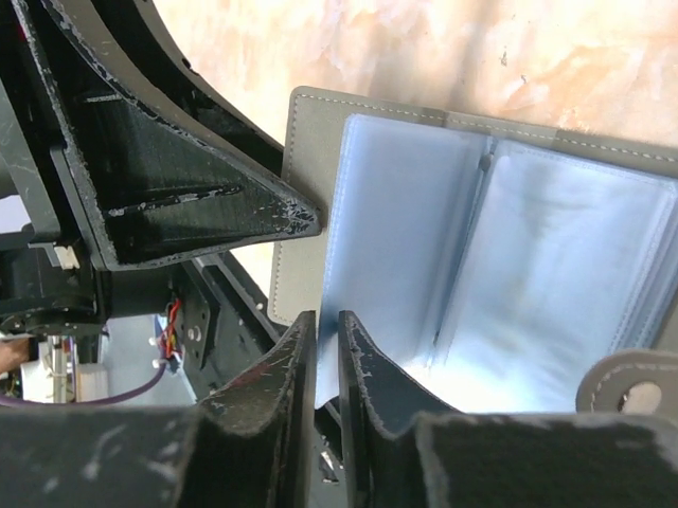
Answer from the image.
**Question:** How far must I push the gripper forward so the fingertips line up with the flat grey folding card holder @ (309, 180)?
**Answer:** Close to 0.047 m.

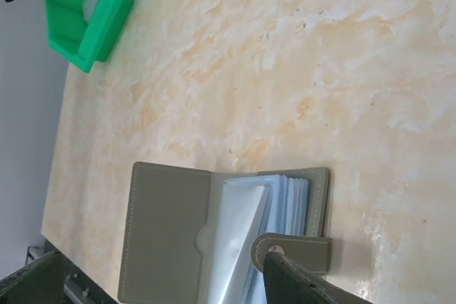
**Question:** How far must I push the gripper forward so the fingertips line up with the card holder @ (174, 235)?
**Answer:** Close to 0.092 m.

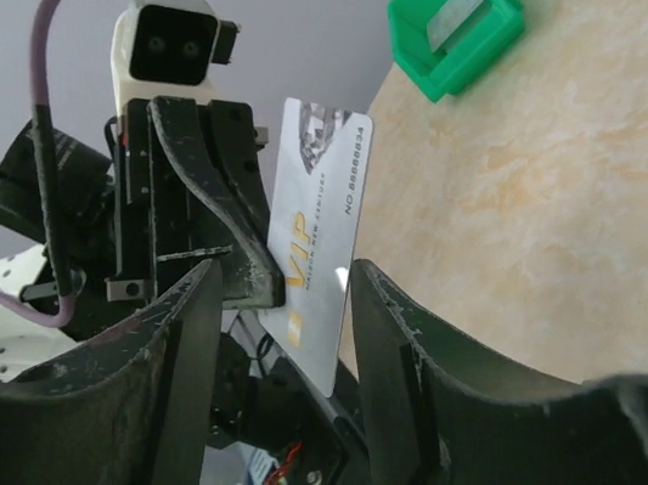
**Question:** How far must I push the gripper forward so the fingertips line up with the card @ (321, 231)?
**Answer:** Close to 0.015 m.

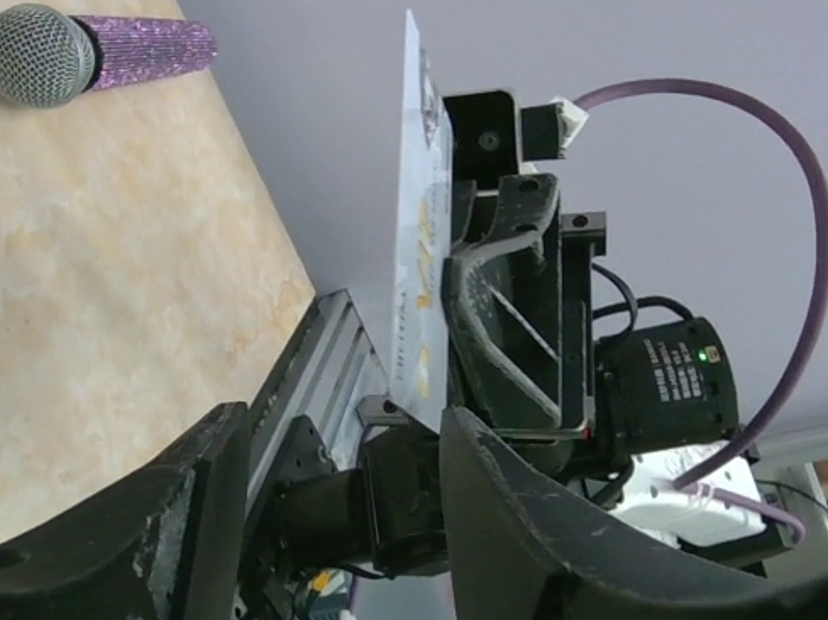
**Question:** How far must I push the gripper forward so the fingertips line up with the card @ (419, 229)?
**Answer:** Close to 0.041 m.

